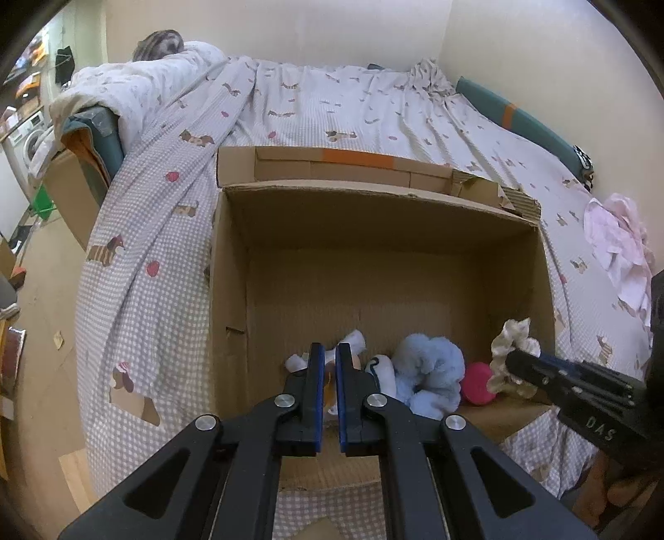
> At what distance from the camera does the spot at pixel (223, 320) appear?
roughly 0.144 metres
> What's the depth of the spot at pixel (115, 310) in this frame?
roughly 0.220 metres
> If I'm looking through this camera, how far away is the spot at pixel (425, 278)?
roughly 0.264 metres
> distance from camera to the spot at pixel (238, 288)?
roughly 0.191 metres
> Estimate the distance between the camera and the spot at pixel (323, 103).
roughly 0.654 metres
> what is distance between the spot at pixel (323, 103) and the spot at pixel (424, 156)
roughly 0.386 metres
